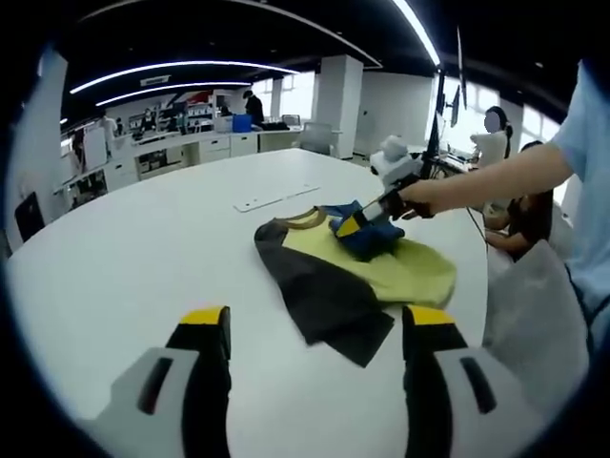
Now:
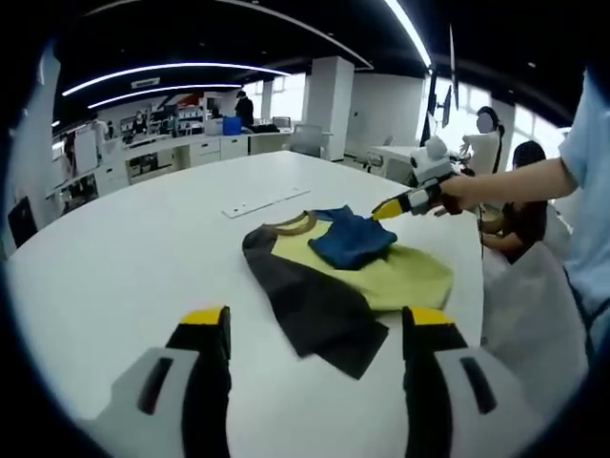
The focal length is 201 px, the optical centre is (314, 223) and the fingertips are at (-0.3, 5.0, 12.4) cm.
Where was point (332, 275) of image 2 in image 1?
[341, 266]
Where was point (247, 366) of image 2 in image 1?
[256, 355]
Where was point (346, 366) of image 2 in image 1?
[353, 354]
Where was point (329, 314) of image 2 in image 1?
[337, 304]
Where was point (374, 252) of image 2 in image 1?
[381, 246]
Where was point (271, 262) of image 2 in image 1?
[282, 254]
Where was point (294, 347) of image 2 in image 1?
[303, 335]
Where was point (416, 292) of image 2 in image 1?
[421, 286]
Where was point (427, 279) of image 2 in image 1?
[432, 273]
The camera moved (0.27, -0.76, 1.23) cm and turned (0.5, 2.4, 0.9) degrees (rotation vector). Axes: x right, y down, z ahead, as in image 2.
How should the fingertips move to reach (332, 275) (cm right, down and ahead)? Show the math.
In image 1: (341, 266)
Lens distortion: small
With the camera's turn undone = (341, 266) rotated by (-0.5, -2.4, -0.9) degrees = (333, 267)
Disparity in y = 267 - 275 = -8 px, too small to triangulate
Depth: about 30.1 cm
Right of the camera: about 2.8 cm
Down from the camera: about 7.9 cm
From the fingertips = (right, down, depth) - fingertips = (2.8, 7.9, 30.1) - (-0.3, 5.0, 12.4) = (3.1, 2.9, 17.7) cm
Would the fingertips close on that exact spot? no
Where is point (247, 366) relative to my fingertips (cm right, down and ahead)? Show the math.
In image 1: (256, 355)
Lens distortion: too large to triangulate
Depth: about 17.6 cm
Right of the camera: about -7.6 cm
Down from the camera: about 16.2 cm
From the fingertips = (right, down, depth) - fingertips = (-7.6, 16.2, 17.6) - (-0.3, 5.0, 12.4) = (-7.3, 11.2, 5.2) cm
Would the fingertips close on that exact spot? no
